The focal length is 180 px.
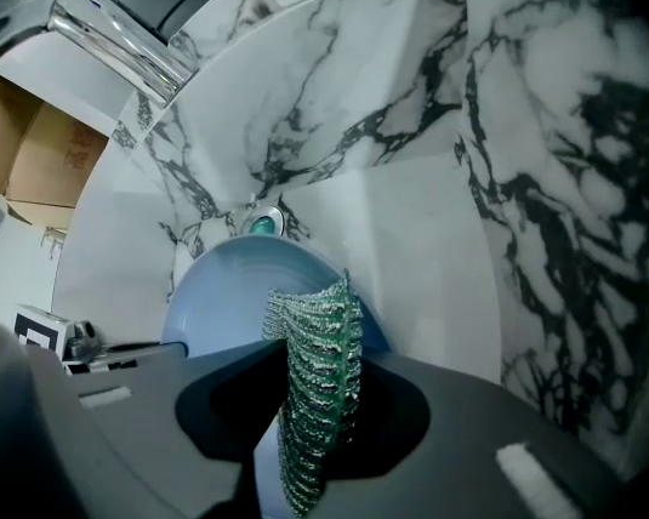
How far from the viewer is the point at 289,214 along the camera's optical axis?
0.576 feet

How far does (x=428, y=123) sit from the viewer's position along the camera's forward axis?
10.3cm

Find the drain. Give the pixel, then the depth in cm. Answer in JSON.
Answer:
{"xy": [261, 223], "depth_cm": 18.8}

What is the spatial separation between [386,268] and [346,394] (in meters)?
0.086

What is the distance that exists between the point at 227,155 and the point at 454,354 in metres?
0.222

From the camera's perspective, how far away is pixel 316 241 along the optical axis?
156mm

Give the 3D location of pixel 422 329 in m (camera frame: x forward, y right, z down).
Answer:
(0.110, 0.064, 0.046)

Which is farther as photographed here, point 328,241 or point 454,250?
point 328,241

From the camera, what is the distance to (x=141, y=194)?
154 mm

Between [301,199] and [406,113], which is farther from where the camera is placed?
[301,199]

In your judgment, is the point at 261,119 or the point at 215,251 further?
the point at 215,251

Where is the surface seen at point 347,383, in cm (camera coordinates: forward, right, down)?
(6.9, 1.0, 5.2)

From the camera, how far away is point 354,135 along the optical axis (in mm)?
118

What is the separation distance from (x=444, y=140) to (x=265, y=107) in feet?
0.442

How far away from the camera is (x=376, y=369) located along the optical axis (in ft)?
0.233

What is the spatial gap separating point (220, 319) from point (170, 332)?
7.4 centimetres

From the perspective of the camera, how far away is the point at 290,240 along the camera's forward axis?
0.397 ft

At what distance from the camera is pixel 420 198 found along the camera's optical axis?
13.0 centimetres
